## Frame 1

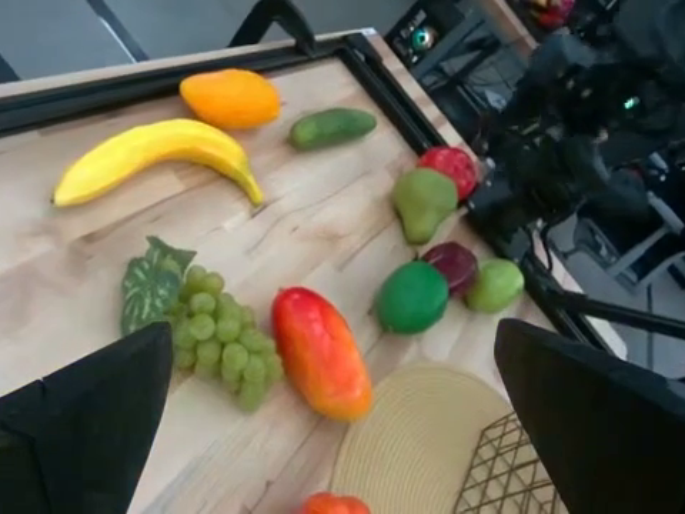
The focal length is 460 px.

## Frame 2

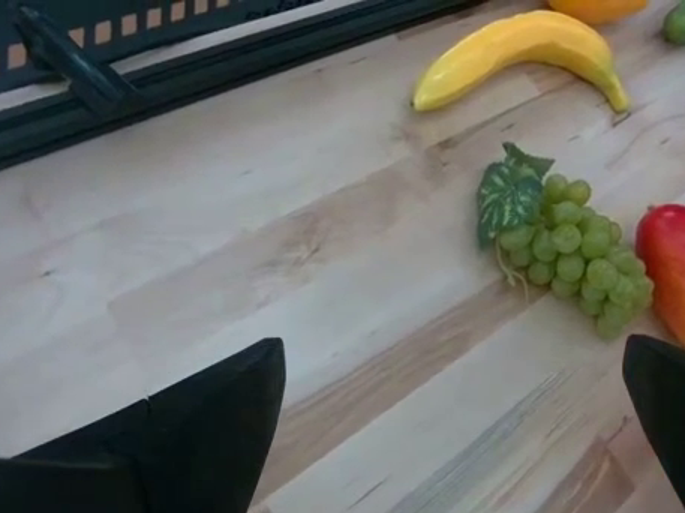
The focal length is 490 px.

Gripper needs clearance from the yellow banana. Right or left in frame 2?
left
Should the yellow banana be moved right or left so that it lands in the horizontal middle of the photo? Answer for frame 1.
right
